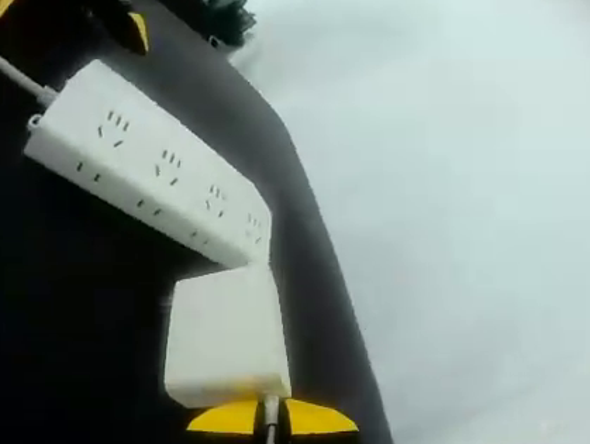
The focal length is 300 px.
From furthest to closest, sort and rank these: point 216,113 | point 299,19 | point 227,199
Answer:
point 299,19 → point 216,113 → point 227,199

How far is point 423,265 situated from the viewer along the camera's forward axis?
51.1 cm

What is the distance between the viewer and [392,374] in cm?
45.9

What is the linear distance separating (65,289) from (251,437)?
10.6 cm

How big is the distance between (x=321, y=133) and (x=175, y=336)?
0.707 m

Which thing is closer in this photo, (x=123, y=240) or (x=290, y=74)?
(x=123, y=240)

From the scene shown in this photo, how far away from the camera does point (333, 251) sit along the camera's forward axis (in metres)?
0.578

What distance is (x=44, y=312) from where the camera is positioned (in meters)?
0.090

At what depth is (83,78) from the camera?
132mm

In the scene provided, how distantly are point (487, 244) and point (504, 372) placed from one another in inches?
8.99

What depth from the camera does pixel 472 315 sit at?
43.2cm

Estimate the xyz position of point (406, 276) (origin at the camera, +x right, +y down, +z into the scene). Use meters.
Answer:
(0.207, 0.096, 0.519)

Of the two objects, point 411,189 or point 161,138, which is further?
point 411,189

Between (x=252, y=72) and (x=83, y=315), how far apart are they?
1.136 meters

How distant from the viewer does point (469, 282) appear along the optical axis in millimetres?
456

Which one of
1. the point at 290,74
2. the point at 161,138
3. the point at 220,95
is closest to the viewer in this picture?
the point at 161,138

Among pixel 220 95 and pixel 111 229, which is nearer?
pixel 111 229

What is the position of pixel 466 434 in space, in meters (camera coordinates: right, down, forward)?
(0.304, 0.340, 0.345)

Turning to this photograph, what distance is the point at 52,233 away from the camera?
11.1 centimetres

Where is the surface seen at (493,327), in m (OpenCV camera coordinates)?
(0.345, 0.164, 0.404)

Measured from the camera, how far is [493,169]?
502 millimetres

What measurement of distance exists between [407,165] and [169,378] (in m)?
0.606

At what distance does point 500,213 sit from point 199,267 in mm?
531
